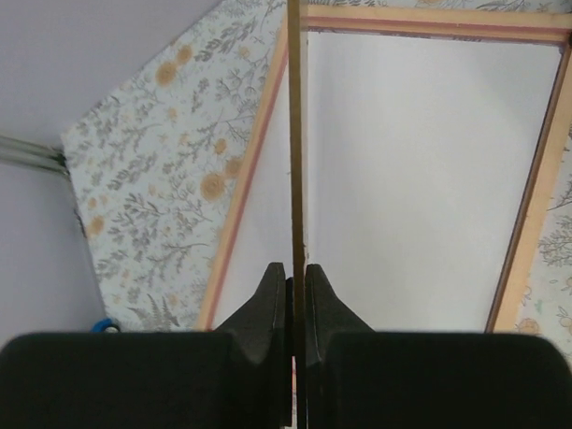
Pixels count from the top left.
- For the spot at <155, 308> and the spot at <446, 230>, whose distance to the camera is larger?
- the spot at <155, 308>
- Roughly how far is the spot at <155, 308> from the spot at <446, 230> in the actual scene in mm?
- about 399mm
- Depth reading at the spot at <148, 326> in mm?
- about 569mm
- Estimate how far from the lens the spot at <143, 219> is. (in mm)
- about 597mm
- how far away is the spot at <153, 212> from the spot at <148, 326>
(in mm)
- about 161mm
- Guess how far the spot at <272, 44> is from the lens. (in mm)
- about 529mm
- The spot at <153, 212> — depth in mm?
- about 589mm
